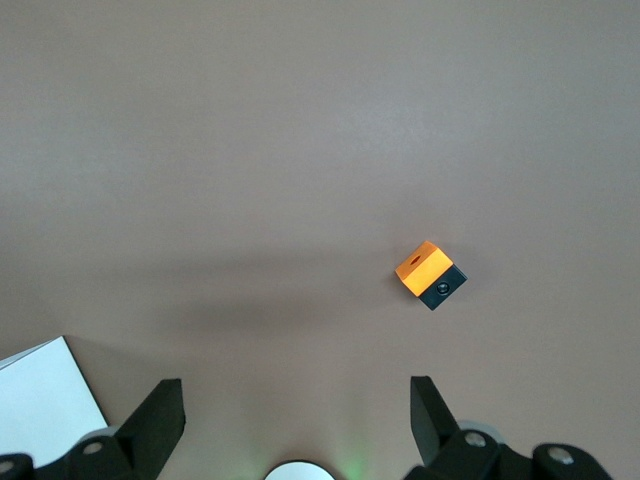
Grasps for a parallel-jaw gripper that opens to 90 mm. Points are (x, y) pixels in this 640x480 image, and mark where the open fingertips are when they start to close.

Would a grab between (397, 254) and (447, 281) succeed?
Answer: No

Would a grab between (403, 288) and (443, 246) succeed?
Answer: Yes

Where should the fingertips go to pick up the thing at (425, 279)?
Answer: [[405, 291], [446, 248]]

